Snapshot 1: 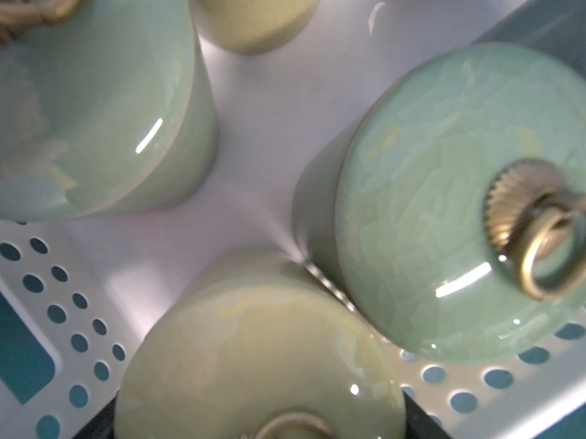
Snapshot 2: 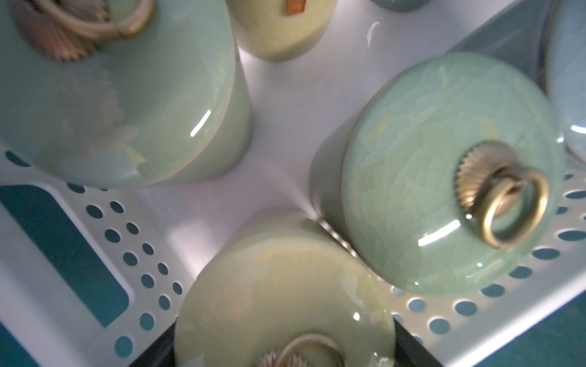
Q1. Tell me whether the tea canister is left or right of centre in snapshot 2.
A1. right

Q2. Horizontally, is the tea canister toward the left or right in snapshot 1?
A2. right

